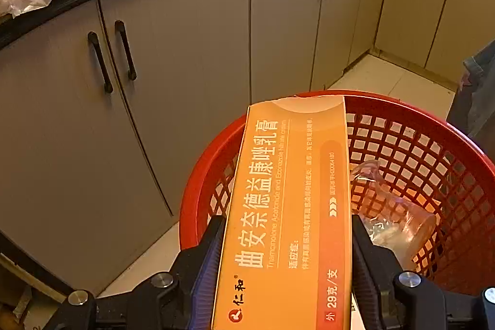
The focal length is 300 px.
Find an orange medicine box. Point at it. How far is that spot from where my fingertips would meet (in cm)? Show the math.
Where the fingertips would meet: at (285, 222), depth ≈ 13.1 cm
Orange medicine box: at (286, 254), depth ≈ 9.9 cm
Ahead = object depth − fingertip depth = 9.9 − 13.1 = -3.2 cm
Right of the fingertips ≈ 0.0 cm
Down from the fingertips ≈ 0.3 cm
Straight-line distance = √(ahead² + right² + down²) = √((-3.2)² + 0.0² + 0.3²) = 3.2 cm
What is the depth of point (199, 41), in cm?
63.5
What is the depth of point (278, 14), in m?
0.830
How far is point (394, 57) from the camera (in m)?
1.724
